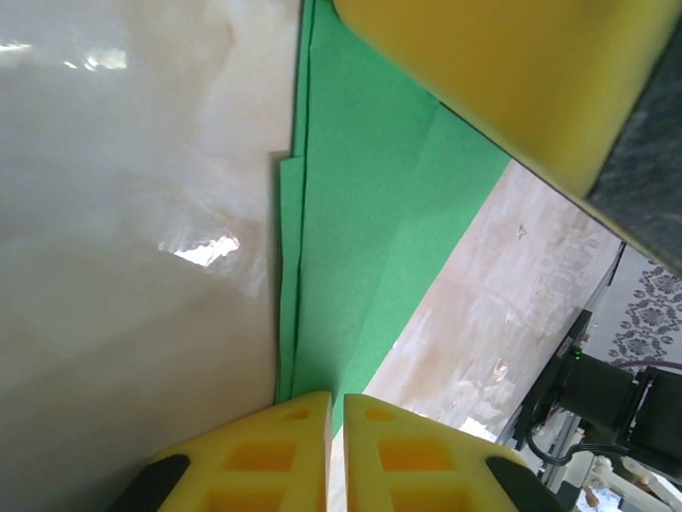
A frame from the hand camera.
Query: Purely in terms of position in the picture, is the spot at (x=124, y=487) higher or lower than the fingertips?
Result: Lower
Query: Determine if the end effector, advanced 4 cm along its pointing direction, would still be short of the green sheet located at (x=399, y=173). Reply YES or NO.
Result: NO
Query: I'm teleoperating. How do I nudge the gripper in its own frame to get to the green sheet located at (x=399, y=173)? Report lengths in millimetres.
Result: Right: 12 mm, up: 50 mm and forward: 16 mm
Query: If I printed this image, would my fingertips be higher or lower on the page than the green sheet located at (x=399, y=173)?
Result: Lower
